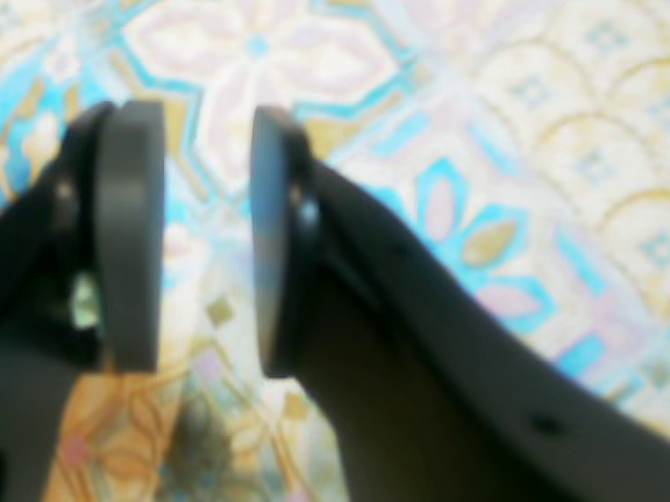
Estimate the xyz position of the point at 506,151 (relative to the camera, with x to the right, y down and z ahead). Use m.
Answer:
(0.049, -0.030, 0.202)

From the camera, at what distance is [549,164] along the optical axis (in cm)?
20.4

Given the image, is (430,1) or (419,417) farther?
(430,1)

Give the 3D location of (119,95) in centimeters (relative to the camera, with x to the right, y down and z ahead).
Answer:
(-6.6, -4.8, 18.5)

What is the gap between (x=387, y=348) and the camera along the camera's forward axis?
7.6cm

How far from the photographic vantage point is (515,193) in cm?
20.1

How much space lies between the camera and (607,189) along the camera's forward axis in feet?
0.67

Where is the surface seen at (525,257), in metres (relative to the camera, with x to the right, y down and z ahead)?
(0.052, 0.001, 0.200)

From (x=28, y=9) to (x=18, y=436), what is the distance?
0.16 m

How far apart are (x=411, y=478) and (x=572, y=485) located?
24 millimetres

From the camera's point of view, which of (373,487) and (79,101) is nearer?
(373,487)

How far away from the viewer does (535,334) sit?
0.20 meters

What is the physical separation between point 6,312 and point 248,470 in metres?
0.13

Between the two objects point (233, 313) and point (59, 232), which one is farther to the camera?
point (233, 313)

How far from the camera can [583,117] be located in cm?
20.6

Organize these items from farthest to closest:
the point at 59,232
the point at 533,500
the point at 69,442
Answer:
1. the point at 69,442
2. the point at 59,232
3. the point at 533,500

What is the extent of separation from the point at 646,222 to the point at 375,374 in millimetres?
152

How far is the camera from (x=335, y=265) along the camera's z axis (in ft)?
0.28

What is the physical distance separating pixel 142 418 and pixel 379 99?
0.385ft

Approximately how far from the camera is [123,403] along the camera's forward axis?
0.18 meters

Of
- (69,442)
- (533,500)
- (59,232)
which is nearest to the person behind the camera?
(533,500)

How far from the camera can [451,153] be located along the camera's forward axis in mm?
200
